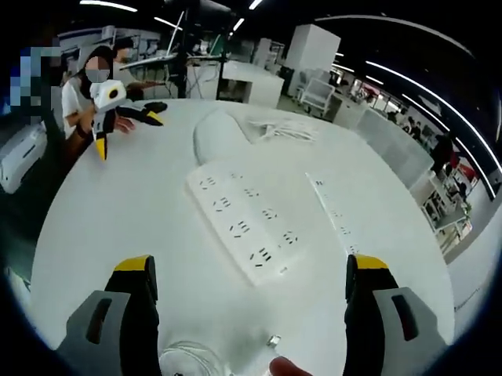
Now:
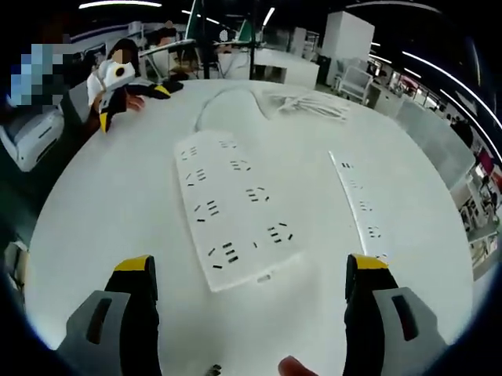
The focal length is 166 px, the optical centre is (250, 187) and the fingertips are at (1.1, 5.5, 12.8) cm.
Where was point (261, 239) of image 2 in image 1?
[281, 242]
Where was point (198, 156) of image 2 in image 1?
[216, 186]
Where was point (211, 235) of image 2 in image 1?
[248, 246]
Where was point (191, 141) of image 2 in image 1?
[204, 171]
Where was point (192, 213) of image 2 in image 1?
[226, 231]
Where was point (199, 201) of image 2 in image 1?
[230, 222]
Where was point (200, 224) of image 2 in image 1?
[237, 239]
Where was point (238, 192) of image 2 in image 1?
[256, 213]
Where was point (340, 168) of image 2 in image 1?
[315, 185]
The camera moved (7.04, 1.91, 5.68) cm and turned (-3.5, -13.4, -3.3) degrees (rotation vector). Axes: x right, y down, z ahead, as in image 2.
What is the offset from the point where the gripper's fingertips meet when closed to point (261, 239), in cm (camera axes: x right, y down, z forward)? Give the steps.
In image 1: (281, 242)
Lens distortion: small
With the camera's turn undone = (281, 242) rotated by (3.5, 13.4, 3.3) degrees = (320, 237)
Shift in x = 320 - 261 = 59 px
Pixels from centre = 320 - 250 = 70 px
Depth = (focal length * move right - pixels from centre * move ahead) / shift = (166 * 7.04 - 70 * 5.68) / 59 = (1168.64 - 397.6) / 59 = 771.04 / 59 = 13.1 cm
Right of the camera ~ 0.8 cm
Down from the camera ~ 4.3 cm
Offset = (right, down, depth) - fingertips = (0.8, 4.3, 13.1) - (1.1, 5.5, 12.8) = (-0.3, -1.2, 0.3) cm
Between the fingers? maybe
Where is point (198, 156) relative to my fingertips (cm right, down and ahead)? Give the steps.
In image 1: (216, 186)
Lens distortion: small
With the camera's turn undone = (216, 186) rotated by (3.5, 13.4, 3.3) degrees = (256, 175)
Shift in x = 256 - 198 = 58 px
Pixels from centre = 256 - 250 = 6 px
Depth = (focal length * move right - pixels from centre * move ahead) / shift = (166 * 7.04 - 6 * 5.68) / 58 = (1168.64 - 34.08) / 58 = 1134.56 / 58 = 19.6 cm
Right of the camera ~ -6.6 cm
Down from the camera ~ -3.9 cm
Offset = (right, down, depth) - fingertips = (-6.6, -3.9, 19.6) - (1.1, 5.5, 12.8) = (-7.7, -9.4, 6.8) cm
Between the fingers? no
